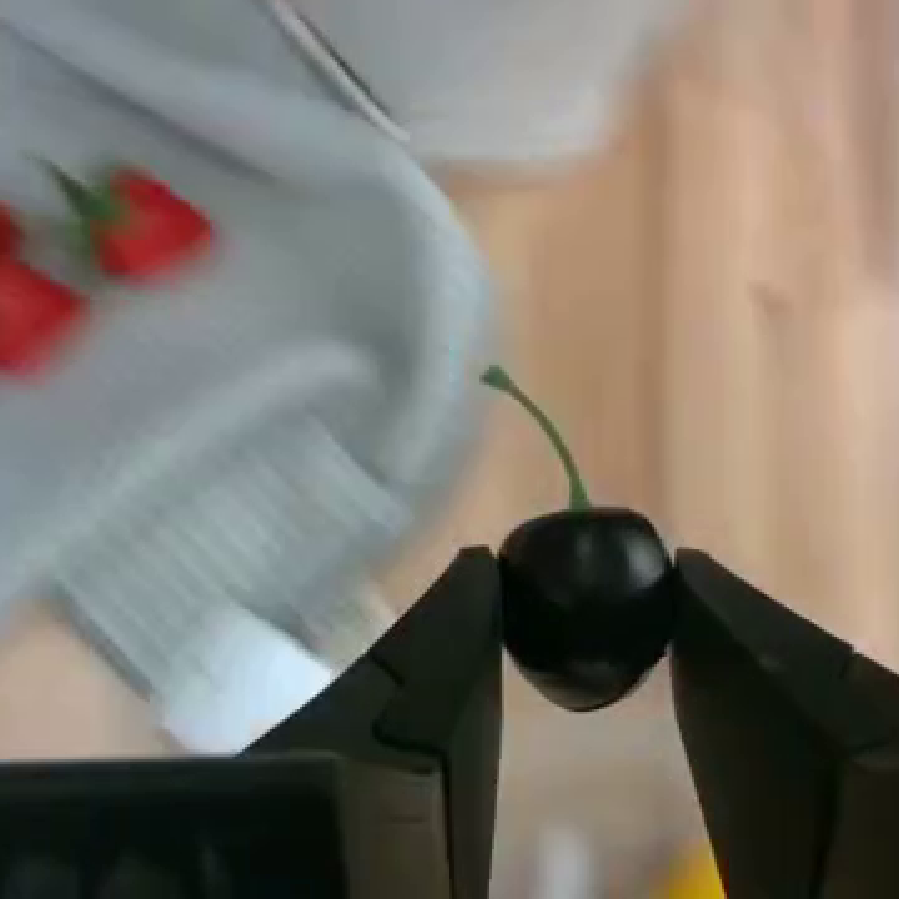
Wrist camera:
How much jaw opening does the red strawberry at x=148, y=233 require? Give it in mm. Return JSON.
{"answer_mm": 26}
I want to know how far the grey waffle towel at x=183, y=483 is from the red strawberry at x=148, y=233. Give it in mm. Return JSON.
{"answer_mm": 73}
